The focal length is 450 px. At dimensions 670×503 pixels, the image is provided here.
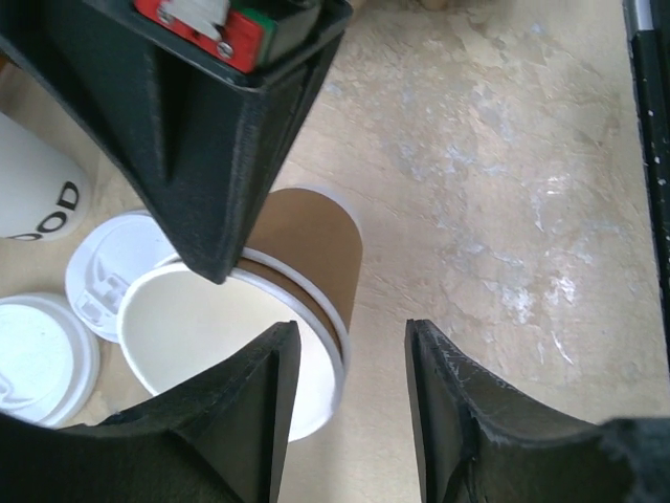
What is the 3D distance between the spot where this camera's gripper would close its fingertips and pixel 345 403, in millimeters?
149

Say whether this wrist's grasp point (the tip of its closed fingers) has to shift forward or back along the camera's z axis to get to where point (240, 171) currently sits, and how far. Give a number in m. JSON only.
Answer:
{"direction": "back", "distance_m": 0.043}

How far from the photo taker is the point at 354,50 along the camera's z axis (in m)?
0.327

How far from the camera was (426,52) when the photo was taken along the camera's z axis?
0.318 metres

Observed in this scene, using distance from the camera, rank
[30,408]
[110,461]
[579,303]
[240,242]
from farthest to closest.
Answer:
[30,408], [579,303], [240,242], [110,461]

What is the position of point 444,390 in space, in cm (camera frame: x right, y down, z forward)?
(2.2, 2.7, 8.7)

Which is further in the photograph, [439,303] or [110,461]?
[439,303]

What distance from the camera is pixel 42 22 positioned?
0.343 ft

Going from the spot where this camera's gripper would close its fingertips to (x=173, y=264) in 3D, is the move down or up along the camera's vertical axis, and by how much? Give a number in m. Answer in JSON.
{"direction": "up", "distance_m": 0.022}

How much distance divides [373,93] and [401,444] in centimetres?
23.5

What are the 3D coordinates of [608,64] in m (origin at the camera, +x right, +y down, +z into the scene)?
(0.189, -0.129, 0.292)

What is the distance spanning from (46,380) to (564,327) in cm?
32.2

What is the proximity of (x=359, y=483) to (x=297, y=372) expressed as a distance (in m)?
0.163

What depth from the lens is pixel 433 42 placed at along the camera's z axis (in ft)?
1.043

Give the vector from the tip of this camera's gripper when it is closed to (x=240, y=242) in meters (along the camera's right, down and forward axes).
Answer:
(-0.033, -0.029, -0.015)

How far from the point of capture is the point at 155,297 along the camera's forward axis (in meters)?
0.163

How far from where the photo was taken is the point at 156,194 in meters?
0.128

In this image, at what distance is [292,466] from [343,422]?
41mm

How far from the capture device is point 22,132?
0.279 m

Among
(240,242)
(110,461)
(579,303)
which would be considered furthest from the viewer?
(579,303)

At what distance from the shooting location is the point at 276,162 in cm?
12.2

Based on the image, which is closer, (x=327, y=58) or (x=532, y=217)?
(x=327, y=58)

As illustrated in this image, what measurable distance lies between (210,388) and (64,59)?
0.082 meters

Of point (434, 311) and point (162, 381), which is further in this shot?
point (434, 311)

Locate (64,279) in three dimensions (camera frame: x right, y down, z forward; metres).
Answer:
(-0.188, 0.019, 0.331)

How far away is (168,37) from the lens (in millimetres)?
75
